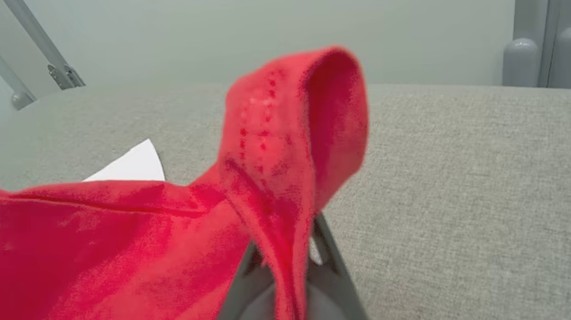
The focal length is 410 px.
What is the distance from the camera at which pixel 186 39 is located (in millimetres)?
756

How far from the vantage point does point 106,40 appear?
85.4 cm

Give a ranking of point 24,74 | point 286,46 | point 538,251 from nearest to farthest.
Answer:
point 538,251, point 286,46, point 24,74

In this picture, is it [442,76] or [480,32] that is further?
[442,76]

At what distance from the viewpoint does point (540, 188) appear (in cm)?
19.8

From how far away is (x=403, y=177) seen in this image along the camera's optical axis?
0.227 metres

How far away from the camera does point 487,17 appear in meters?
0.516

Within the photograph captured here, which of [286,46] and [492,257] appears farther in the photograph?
[286,46]

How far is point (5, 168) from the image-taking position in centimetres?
38.1

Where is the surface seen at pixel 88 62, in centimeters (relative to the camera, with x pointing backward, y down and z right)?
(-93.5, -22.3, -45.0)

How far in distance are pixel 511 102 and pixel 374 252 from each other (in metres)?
0.154

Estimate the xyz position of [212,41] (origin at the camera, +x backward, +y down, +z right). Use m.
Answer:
(-0.734, -0.211, -0.129)

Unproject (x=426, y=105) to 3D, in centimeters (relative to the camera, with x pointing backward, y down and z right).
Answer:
(-28.7, -3.8, 9.8)

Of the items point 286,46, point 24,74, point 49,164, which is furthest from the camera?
point 24,74

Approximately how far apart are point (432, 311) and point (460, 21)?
0.469 m

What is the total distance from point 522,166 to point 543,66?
1.333 feet

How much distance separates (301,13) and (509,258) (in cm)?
52.3

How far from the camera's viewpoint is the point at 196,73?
80.3 cm

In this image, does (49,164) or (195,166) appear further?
(49,164)

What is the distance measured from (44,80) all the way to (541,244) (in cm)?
107.7

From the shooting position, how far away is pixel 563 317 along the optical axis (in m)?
0.149

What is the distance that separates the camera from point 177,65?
0.817m

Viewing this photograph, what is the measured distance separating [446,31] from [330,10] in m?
0.162
